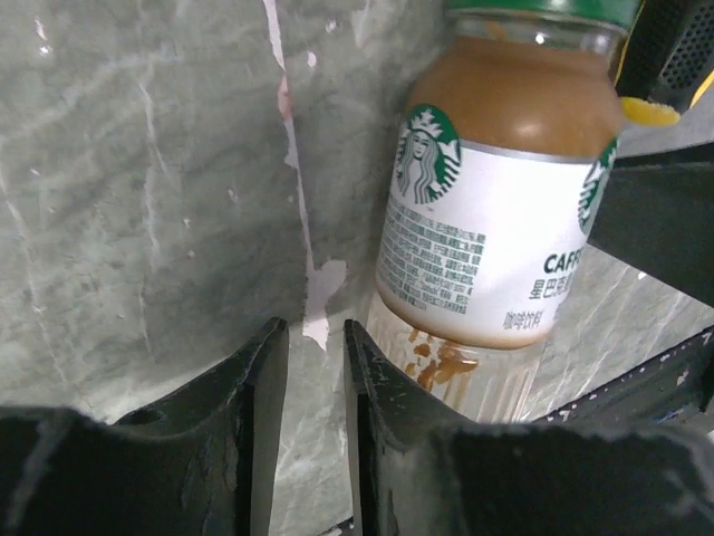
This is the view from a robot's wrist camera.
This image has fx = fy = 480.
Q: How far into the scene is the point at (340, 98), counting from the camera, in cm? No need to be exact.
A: ~13 cm.
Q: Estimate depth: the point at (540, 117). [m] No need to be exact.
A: ~0.10 m.
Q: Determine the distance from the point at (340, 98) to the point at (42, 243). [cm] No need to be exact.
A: ~8 cm.
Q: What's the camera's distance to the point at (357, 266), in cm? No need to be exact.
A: ~16 cm.
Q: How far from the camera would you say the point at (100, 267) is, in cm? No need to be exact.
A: ~12 cm.
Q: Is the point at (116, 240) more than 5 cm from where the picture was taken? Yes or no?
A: Yes.
